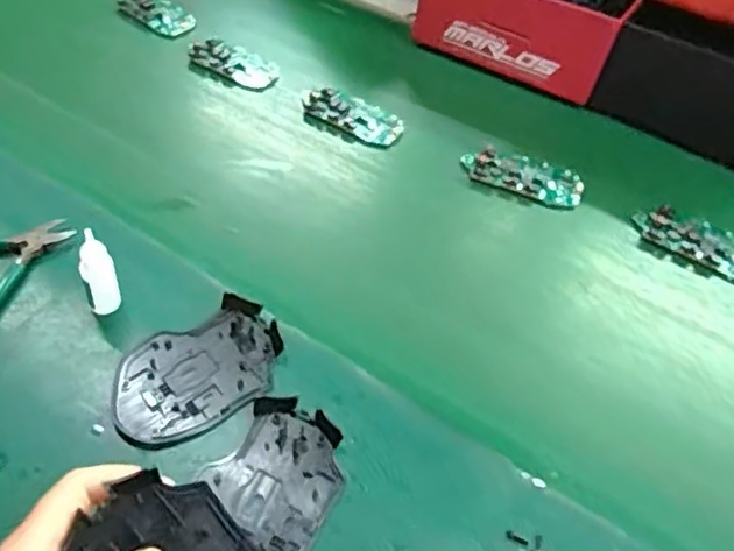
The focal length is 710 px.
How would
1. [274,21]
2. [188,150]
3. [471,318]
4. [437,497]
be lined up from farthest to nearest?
[274,21] → [188,150] → [471,318] → [437,497]

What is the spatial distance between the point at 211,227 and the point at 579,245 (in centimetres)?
29.2

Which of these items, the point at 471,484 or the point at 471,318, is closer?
the point at 471,484

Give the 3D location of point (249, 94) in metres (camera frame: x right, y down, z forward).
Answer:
(-0.115, -0.175, 0.666)

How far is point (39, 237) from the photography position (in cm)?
50.4

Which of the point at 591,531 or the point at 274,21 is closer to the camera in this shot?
the point at 591,531

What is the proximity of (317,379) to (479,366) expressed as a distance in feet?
0.39

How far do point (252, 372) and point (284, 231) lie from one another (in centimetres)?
14.1

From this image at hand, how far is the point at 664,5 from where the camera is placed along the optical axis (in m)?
0.66

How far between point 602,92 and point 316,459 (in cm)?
44.3

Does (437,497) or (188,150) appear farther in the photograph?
(188,150)

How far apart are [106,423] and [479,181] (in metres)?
0.36

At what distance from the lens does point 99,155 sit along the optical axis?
58.6 centimetres

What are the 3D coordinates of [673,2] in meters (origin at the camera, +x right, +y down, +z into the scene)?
(0.265, -0.243, 0.652)

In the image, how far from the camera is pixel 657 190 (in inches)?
25.75

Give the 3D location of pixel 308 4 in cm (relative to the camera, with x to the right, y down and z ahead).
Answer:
(-7.0, -31.2, 78.9)

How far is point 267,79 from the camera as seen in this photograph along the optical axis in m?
0.68

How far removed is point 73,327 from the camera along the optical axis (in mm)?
470

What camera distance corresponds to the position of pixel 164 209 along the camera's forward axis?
21.81 inches

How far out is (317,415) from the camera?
0.45 m

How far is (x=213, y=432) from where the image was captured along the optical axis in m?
0.44

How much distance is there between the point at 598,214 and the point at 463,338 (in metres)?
0.17

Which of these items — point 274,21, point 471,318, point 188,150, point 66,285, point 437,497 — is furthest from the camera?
point 274,21
